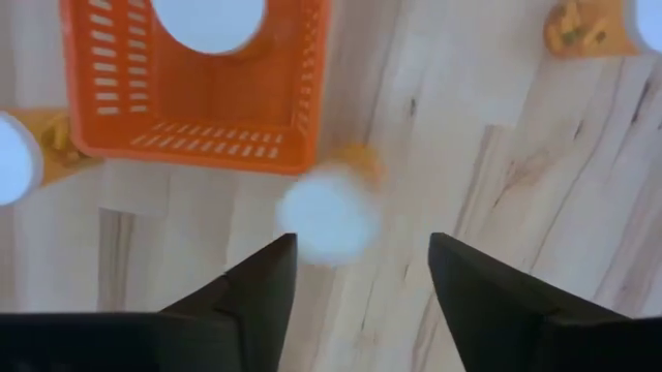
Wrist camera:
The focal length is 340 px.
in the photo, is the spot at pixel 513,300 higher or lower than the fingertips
Lower

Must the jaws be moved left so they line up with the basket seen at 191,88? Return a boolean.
True

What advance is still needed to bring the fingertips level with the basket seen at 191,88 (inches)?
Around 4.6 inches

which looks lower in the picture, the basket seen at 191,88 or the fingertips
The fingertips

